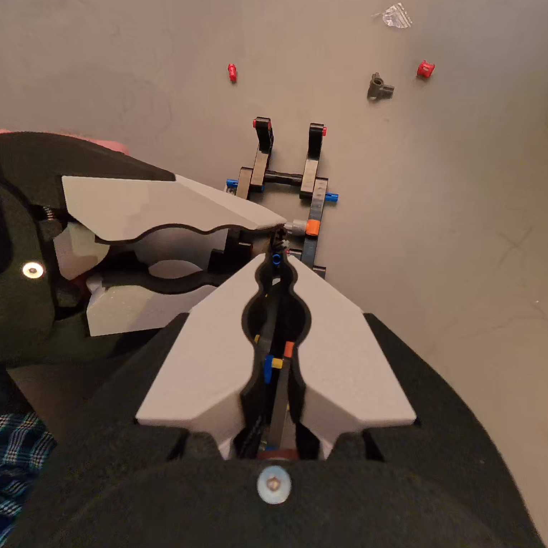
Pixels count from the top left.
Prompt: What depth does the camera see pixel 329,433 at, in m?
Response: 0.069 m

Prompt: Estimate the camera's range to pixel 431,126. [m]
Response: 0.184 m

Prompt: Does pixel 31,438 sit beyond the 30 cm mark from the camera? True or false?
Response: False

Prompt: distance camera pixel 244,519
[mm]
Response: 44 mm

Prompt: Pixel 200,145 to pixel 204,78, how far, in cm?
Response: 5.4 cm

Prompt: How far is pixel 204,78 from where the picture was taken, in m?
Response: 0.222 m

